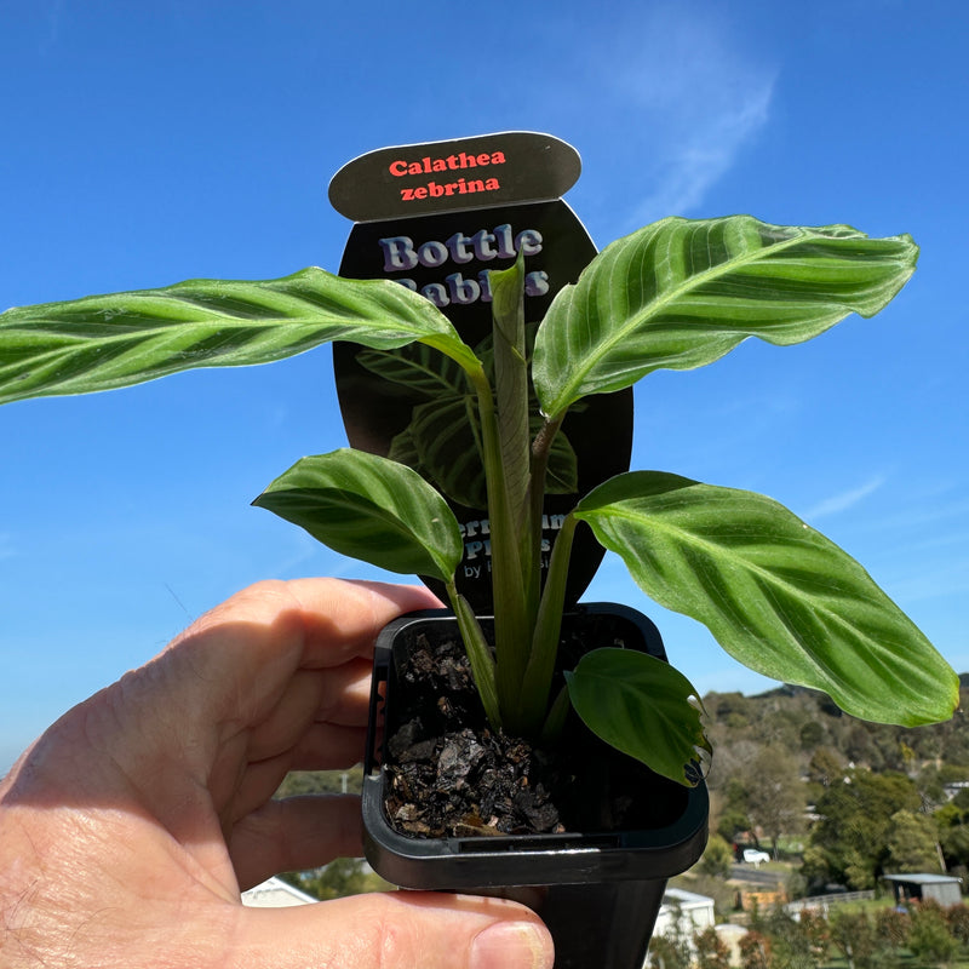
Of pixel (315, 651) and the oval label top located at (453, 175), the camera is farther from pixel (315, 651).
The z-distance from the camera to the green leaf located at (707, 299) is 265 millimetres.
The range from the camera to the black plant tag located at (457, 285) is 293 millimetres.
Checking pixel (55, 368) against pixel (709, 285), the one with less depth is pixel (55, 368).
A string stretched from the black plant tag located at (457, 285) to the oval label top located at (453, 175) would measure 24 millimetres.
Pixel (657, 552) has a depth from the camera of 244 millimetres.
